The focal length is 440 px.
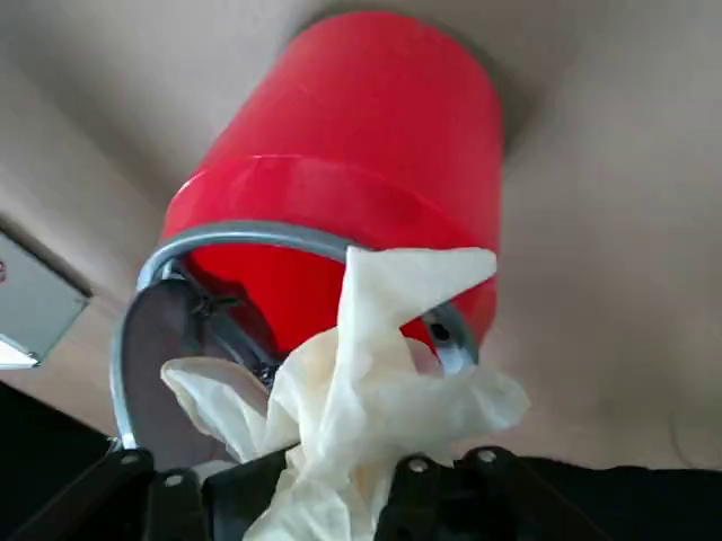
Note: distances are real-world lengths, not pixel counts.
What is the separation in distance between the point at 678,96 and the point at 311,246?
0.276 meters

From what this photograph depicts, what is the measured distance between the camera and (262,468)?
0.107 m

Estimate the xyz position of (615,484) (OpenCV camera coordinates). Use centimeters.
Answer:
(41.3, 34.6, 70.8)

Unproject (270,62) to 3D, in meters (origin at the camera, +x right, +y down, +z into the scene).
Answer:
(-0.067, -0.153, 0.317)

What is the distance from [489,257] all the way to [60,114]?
0.436m

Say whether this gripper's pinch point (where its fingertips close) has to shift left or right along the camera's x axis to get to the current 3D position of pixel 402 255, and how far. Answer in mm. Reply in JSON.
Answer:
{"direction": "right", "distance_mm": 20}

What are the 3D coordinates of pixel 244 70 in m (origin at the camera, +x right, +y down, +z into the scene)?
(-0.089, -0.152, 0.326)

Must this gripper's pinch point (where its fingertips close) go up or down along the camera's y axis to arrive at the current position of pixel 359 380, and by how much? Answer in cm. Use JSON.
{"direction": "up", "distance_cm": 2.6}

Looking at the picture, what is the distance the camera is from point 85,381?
953mm

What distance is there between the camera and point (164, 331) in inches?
6.94

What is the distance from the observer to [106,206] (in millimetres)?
484

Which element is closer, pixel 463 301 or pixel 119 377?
pixel 119 377

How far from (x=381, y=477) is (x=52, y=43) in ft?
1.366

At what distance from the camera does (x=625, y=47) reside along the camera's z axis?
0.263 meters

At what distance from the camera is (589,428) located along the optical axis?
24.99 inches

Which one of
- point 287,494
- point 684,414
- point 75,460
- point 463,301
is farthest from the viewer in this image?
point 75,460

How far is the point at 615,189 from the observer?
33.7 cm

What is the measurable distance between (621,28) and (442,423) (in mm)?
267

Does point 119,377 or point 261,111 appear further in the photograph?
point 261,111

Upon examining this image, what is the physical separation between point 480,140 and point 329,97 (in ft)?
0.273

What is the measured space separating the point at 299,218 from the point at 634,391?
55.3 centimetres

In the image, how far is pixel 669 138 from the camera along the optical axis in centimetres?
29.8

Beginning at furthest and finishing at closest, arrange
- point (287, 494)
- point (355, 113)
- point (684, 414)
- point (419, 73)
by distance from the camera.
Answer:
point (684, 414)
point (419, 73)
point (355, 113)
point (287, 494)

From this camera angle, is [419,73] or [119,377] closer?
[119,377]

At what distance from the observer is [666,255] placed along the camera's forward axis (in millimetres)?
372

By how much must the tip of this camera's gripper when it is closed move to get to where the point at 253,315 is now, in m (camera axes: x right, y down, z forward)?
(-0.050, -0.032, 0.077)

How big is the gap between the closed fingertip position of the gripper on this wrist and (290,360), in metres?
0.038
